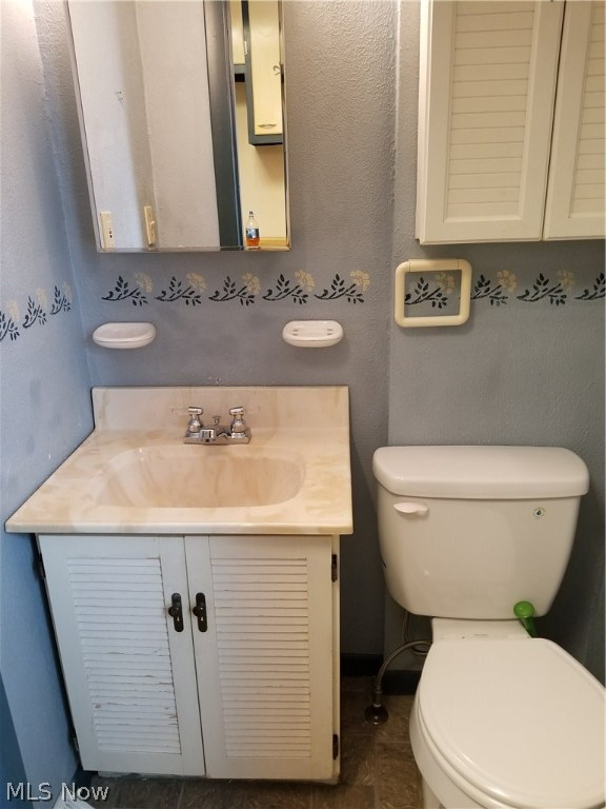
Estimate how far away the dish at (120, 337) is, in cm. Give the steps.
Opposite edges: (91, 336), (155, 336)
Actual size ≈ 15.0 cm
Apparent size = 155 - 91 = 64 px
Focal length ≈ 610 px
Distance = focal length · actual size / apparent size = 610 · 15.0 / 64 = 143.0 cm
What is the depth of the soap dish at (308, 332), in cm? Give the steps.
Opposite edges: (281, 334), (343, 334)
Actual size ≈ 14.3 cm
Apparent size = 343 - 281 = 62 px
Distance = focal length · actual size / apparent size = 610 · 14.3 / 62 = 140.7 cm
